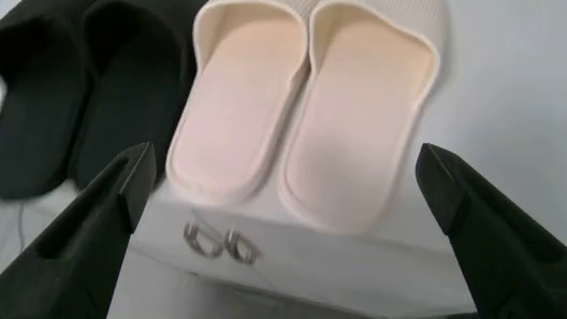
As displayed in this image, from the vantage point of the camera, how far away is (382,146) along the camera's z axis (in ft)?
0.89

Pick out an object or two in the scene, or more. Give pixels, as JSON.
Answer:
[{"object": "white slippers", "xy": [245, 98]}]

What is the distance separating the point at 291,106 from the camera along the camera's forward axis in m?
0.30

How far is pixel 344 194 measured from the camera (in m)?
0.26

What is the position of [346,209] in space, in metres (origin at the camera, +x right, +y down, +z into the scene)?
(0.045, 0.037, 0.257)

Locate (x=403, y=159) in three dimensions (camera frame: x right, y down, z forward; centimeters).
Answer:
(9.0, 0.0, 26.8)

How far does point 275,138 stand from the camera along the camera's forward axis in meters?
0.29

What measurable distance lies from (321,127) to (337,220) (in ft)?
0.25

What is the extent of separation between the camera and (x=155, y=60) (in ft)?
1.12

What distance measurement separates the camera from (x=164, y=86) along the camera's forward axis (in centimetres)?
32.8

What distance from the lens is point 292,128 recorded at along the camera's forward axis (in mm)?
288

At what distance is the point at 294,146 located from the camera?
0.917ft

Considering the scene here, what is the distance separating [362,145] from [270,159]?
0.07 meters
